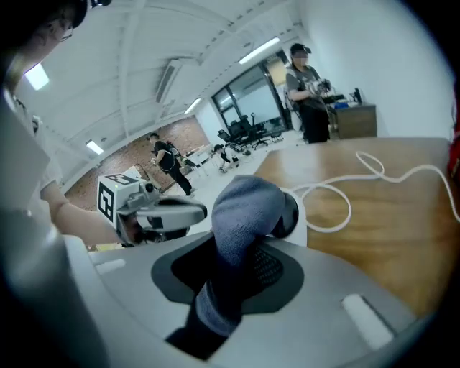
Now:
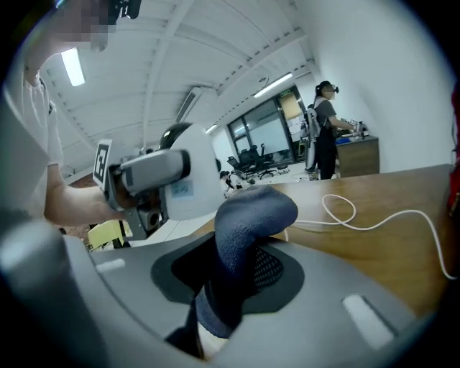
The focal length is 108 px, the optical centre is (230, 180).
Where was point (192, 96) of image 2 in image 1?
[171, 70]
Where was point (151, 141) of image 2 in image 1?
[134, 127]
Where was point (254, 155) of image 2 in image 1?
[245, 125]
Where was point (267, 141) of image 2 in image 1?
[256, 110]
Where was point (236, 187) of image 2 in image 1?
[232, 160]
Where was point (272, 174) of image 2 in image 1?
[266, 143]
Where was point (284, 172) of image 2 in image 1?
[278, 141]
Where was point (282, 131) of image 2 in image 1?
[272, 97]
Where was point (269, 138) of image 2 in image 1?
[259, 106]
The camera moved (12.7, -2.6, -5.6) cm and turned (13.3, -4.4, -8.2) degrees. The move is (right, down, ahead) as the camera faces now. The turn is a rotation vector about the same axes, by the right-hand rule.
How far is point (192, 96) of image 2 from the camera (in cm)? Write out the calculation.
Same point in image 1: (171, 70)
Lens distortion: too large to triangulate
Depth by eye ≈ 208.2 cm
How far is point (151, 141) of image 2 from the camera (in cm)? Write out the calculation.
Same point in image 1: (134, 127)
Lens distortion: too large to triangulate
Depth by eye ≈ 380.4 cm
